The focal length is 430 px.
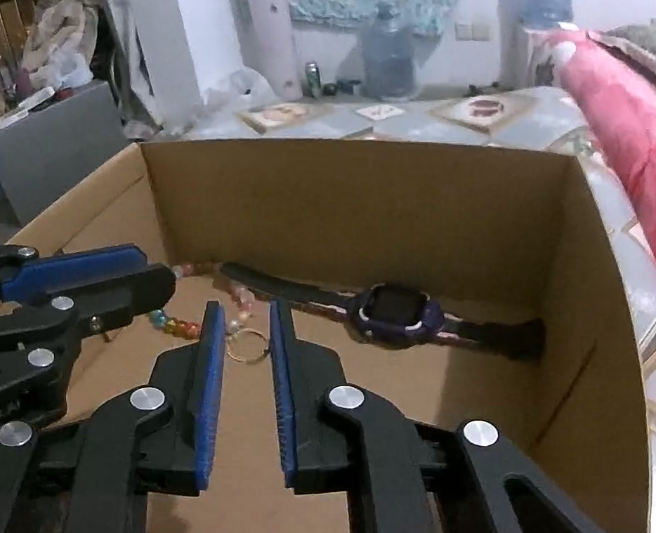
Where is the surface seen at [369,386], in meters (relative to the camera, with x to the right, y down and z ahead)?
(0.025, 0.070, 0.244)

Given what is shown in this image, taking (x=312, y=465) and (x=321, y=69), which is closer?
(x=312, y=465)

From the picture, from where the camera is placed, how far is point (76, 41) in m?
1.505

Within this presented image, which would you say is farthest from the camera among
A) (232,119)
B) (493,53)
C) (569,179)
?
(493,53)

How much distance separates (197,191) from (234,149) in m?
0.051

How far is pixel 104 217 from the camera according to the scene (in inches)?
10.48

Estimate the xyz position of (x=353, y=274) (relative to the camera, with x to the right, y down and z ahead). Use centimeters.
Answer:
(1.8, 0.6, 30.2)

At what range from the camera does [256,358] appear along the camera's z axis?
26.6cm

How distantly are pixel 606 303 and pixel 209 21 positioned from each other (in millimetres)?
2057

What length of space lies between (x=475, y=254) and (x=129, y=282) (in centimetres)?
20.1

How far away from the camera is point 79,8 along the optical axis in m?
1.508

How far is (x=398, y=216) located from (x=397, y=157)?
0.127ft

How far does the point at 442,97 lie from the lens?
195.1cm

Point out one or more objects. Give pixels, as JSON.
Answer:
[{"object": "ring", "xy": [246, 347]}]

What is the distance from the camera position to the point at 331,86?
2097mm

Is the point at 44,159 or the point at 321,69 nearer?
the point at 44,159

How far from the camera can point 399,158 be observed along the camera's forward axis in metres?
0.238

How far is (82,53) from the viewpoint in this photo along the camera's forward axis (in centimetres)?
152.9
